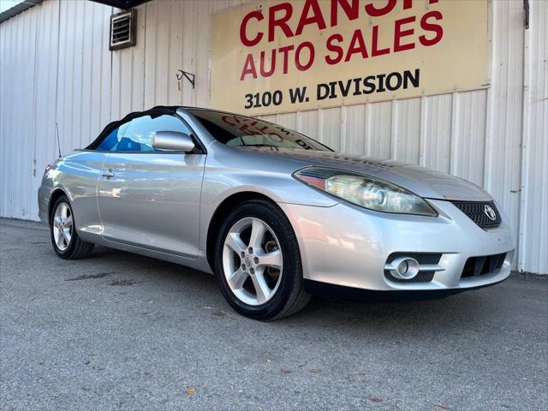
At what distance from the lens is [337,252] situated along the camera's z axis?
251cm

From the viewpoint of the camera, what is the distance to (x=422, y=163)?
5387mm

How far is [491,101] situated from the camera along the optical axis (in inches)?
195

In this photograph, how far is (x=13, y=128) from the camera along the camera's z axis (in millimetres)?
11375

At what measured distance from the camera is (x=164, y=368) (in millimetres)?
2223

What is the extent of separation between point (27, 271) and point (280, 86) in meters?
4.02

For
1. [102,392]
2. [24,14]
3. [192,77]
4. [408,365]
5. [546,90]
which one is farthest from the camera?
[24,14]

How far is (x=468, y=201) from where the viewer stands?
2838 millimetres

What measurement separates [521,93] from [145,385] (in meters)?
4.60

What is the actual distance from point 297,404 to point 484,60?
173 inches

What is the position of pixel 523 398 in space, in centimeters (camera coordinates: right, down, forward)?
(111, 86, 206)

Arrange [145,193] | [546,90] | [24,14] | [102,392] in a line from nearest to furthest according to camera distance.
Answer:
[102,392] < [145,193] < [546,90] < [24,14]

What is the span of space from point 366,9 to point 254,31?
183 cm

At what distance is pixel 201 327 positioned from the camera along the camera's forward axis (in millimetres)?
2820

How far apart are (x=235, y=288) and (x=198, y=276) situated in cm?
130

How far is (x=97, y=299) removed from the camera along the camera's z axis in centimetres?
341

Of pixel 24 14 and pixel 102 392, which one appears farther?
pixel 24 14

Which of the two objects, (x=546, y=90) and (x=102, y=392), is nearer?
(x=102, y=392)

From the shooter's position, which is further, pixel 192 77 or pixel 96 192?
pixel 192 77

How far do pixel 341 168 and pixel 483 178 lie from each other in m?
2.90

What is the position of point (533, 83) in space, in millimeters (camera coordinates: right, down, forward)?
(2652, -1245, 4742)

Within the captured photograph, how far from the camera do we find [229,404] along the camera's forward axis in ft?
6.27

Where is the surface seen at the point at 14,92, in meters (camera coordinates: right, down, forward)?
(-6.37, -2.77, 11.43)
